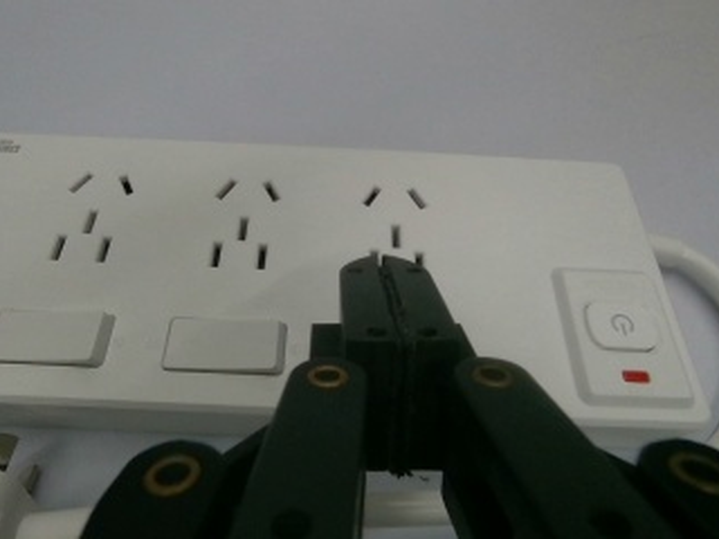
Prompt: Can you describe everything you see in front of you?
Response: A white power strip lies on a pale surface, with groups of slots along its top and flat rectangular panels below some of them. At its right end is a raised panel with a power symbol, and a white cable leaves from that side. My dark gripper jaws reach in from the bottom of the view and cover part of the strip.

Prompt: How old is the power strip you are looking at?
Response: I can't tell from the photo.

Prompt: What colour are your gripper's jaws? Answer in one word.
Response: Black

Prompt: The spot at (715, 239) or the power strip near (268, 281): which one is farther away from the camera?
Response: spot at (715, 239)

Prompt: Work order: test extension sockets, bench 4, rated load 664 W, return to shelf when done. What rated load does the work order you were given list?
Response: The work order lists a rated load of 664 W.

